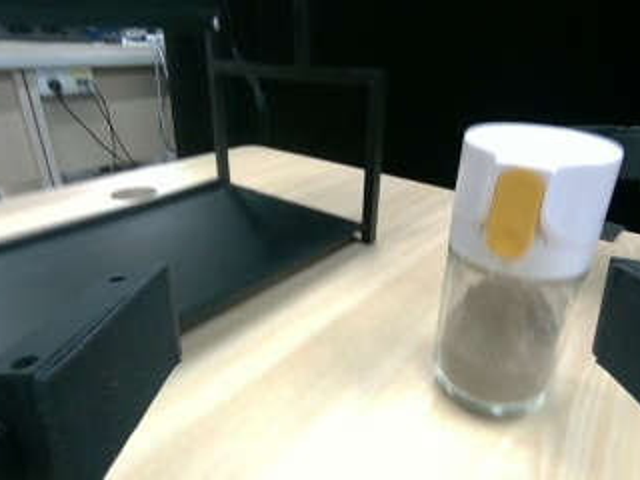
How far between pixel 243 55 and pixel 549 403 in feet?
4.469

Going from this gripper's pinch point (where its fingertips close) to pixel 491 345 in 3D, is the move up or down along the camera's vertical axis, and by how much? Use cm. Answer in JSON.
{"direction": "down", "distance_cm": 3.7}

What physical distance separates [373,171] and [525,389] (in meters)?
0.206

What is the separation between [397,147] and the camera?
122.6 centimetres

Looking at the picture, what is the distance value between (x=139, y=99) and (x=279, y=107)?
2.312 ft

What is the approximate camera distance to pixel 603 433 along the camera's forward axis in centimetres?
18.9

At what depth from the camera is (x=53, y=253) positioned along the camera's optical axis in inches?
13.54

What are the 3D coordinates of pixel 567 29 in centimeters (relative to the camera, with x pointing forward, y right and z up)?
(87.6, 51.9, 44.4)

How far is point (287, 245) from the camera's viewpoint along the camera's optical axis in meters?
0.353

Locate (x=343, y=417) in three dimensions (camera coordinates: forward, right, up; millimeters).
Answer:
(203, 11, -83)

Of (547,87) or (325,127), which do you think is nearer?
(547,87)

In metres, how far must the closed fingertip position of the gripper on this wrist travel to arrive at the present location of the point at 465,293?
0.082

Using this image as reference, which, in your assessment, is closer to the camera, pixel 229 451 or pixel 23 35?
pixel 229 451

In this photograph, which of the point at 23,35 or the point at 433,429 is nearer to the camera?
the point at 433,429

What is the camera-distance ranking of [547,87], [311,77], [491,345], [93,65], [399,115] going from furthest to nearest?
[93,65] > [399,115] > [547,87] > [311,77] > [491,345]

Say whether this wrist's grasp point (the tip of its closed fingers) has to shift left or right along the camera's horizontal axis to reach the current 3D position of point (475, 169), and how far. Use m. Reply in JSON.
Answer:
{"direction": "right", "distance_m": 0.040}

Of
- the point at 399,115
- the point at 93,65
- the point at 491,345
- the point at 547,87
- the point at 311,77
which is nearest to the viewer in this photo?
the point at 491,345

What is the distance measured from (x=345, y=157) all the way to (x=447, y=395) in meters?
1.141

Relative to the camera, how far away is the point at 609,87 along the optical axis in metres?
0.835

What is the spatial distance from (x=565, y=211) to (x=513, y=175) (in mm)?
23

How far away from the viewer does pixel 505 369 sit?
182mm

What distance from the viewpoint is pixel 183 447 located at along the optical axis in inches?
7.45

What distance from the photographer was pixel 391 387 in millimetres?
219

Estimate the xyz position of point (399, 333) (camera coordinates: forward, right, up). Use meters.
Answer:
(0.261, 0.048, -0.056)

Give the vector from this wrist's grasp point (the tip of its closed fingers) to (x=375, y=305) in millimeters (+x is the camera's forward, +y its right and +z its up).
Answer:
(176, 20, -36)

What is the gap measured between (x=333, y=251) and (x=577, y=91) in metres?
0.808

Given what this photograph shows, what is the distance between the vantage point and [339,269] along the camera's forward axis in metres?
0.335
